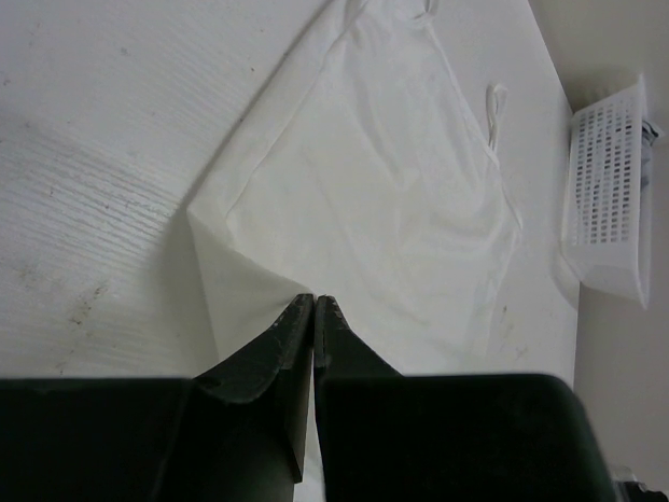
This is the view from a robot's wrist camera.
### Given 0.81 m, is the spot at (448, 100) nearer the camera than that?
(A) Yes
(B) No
(A)

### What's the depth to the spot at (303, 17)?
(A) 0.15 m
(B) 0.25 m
(B)

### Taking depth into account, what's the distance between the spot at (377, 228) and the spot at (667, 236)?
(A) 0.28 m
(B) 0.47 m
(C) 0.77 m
(C)

